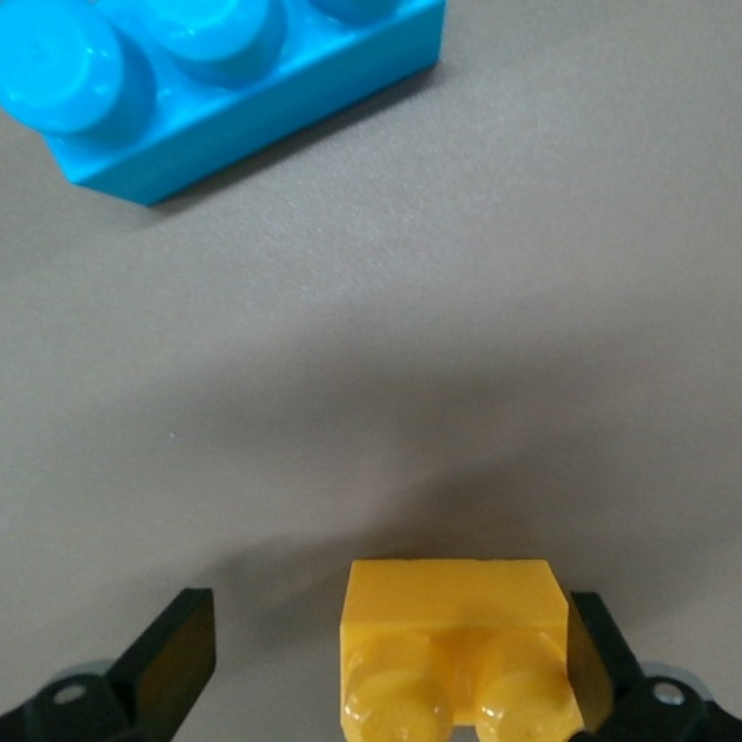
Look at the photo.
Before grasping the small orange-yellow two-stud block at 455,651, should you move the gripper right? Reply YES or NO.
YES
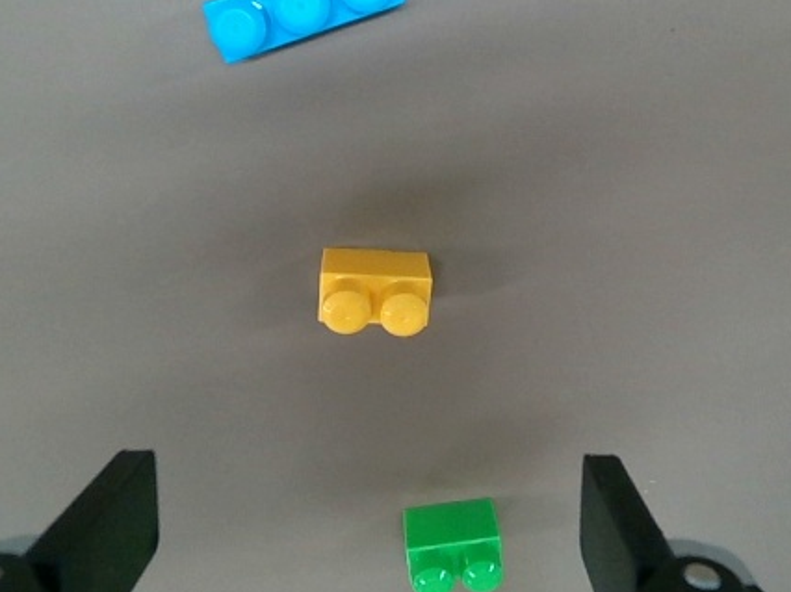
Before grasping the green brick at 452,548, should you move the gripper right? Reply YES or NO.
YES
